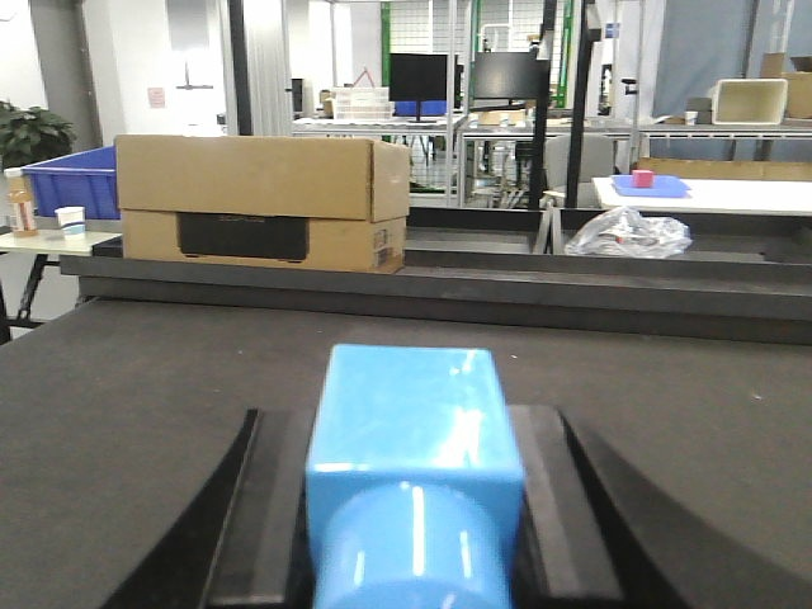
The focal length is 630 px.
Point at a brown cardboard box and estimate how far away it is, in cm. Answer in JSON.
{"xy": [260, 204], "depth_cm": 103.1}
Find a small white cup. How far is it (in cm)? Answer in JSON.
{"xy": [71, 220], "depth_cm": 166.7}
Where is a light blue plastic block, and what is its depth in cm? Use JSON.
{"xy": [412, 509], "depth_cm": 8.1}
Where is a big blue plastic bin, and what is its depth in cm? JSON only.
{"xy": [70, 178], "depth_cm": 173.2}
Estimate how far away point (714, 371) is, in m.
0.83
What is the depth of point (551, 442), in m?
0.10
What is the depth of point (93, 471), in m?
0.65
